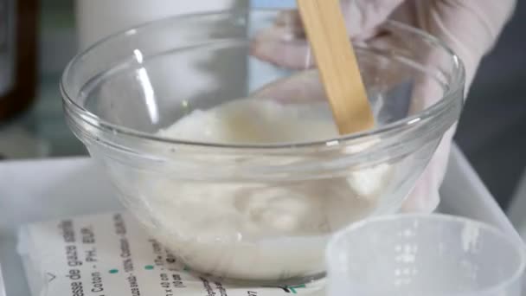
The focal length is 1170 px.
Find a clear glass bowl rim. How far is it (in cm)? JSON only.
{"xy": [319, 144], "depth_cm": 46.6}
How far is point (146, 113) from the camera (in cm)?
59.6
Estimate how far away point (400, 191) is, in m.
0.52
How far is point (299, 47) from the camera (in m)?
0.62
